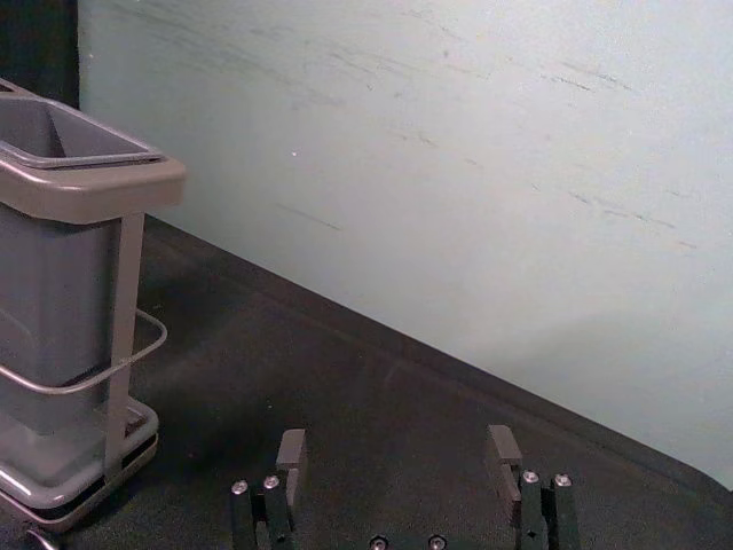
Question: Depth to pixel (198, 372), please. (in mm)
Answer: Approximately 307 mm.

Question: Depth to pixel (133, 54), please. (in mm)
Answer: Approximately 743 mm.

Question: Depth to pixel (608, 292), please. (in mm)
Answer: Approximately 644 mm.

Question: Depth to pixel (661, 485), please. (in mm)
Answer: Approximately 350 mm.

Question: Depth to pixel (604, 320), please. (in mm)
Answer: Approximately 659 mm.

Question: Depth to pixel (176, 309), please. (in mm)
Answer: Approximately 357 mm.

